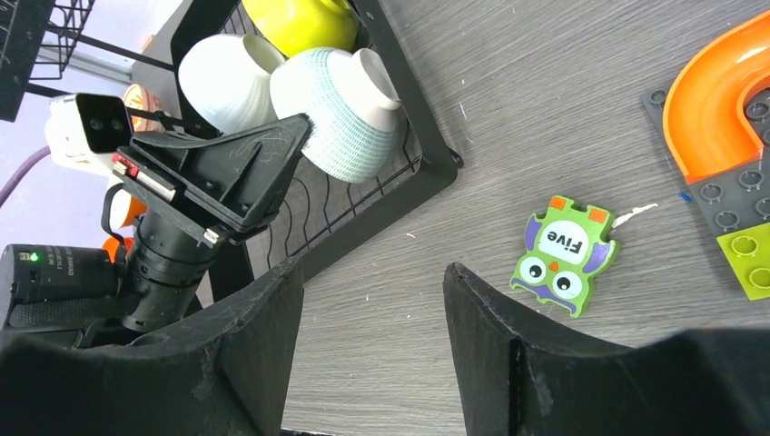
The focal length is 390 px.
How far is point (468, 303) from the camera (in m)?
0.109
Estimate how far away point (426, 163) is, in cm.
28.5
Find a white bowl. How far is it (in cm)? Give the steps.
Location: (330, 84)
Opposite edges: (311, 49), (370, 178)
Apparent size = √((370 − 311)² + (178 − 49)²) = 142 px
Physical size ≈ 10.0 cm
Depth = focal length × physical size ÷ apparent size = 390 × 10.0 ÷ 142 = 27.5 cm
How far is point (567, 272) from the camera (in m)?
0.249
